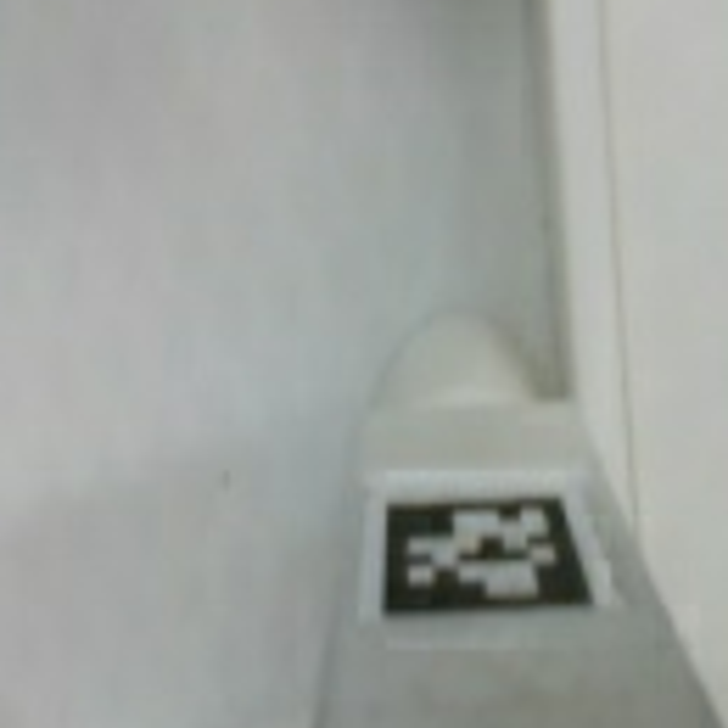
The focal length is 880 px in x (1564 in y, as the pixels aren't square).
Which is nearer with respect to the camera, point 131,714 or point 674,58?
point 674,58

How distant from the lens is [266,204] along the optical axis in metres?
0.150

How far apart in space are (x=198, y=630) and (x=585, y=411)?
76mm

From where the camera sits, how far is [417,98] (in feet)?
0.476

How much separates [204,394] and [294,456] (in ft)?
0.054

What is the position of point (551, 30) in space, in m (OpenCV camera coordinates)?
(0.025, -0.025, 0.117)

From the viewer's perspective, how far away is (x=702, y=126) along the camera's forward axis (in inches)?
4.58

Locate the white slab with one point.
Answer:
(142, 249)

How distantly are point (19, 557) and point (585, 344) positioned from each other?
10.3 cm

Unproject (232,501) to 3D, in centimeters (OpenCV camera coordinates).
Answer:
(-2.3, 1.4, 15.9)

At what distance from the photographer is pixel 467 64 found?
143 mm

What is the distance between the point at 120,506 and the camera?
16.0cm

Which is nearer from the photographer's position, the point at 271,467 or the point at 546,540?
the point at 546,540

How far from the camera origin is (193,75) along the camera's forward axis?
0.486 feet

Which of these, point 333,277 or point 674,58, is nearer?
point 674,58

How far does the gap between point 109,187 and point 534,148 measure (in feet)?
0.232

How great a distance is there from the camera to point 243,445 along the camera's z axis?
157mm

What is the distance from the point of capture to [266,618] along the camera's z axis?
16.1 centimetres
